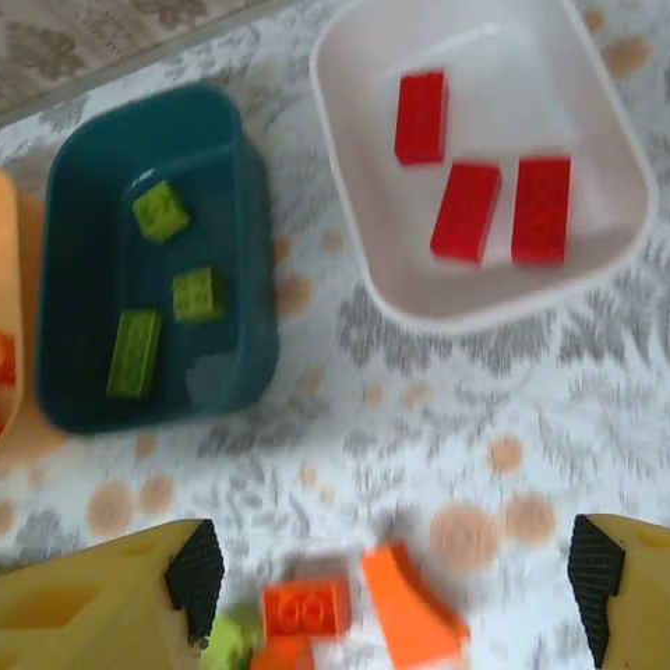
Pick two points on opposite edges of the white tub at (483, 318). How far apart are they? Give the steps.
Physical size: about 16.3 cm
Opposite edges: (339, 189), (620, 104)
Size in pixels = sqrt((620 - 339)^2 + (189 - 104)^2) = 294 px
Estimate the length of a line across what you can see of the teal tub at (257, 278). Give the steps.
Physical size: about 16.6 cm
Opposite edges: (42, 264), (272, 251)
Size in pixels = sqrt((272 - 42)^2 + (264 - 251)^2) = 230 px
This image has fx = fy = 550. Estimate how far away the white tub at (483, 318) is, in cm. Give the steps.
Distance from the camera = focal length * physical size / size in pixels = 550 * 16.3 / 294 = 30.5 cm
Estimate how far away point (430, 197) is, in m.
0.38
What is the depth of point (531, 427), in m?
0.33
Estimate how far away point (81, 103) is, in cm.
51.8
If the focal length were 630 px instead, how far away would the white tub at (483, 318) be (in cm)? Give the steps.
Distance from the camera = focal length * physical size / size in pixels = 630 * 16.3 / 294 = 34.9 cm
